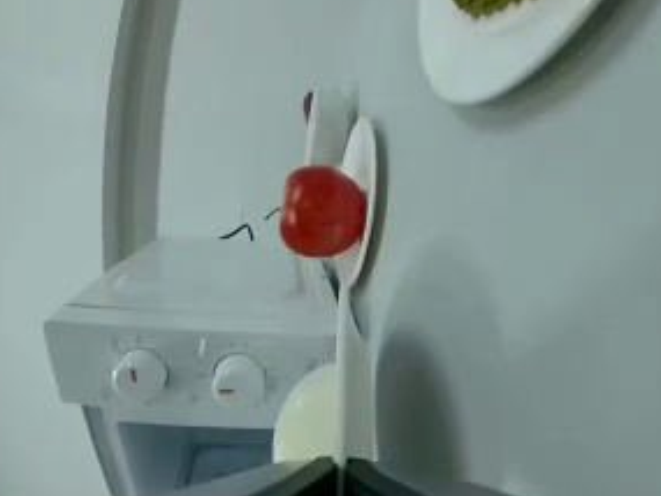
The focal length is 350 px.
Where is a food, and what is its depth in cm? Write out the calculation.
Location: (321, 223)
Endpoints: (322, 165), (322, 256)
Apparent size = 256 − 165 = 91 px
True size ≈ 7.5 cm
Distance from the camera = focal length × true size ÷ apparent size = 350 × 7.5 ÷ 91 = 28.8 cm
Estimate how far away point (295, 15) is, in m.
1.103
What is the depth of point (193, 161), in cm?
121.5
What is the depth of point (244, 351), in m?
0.259
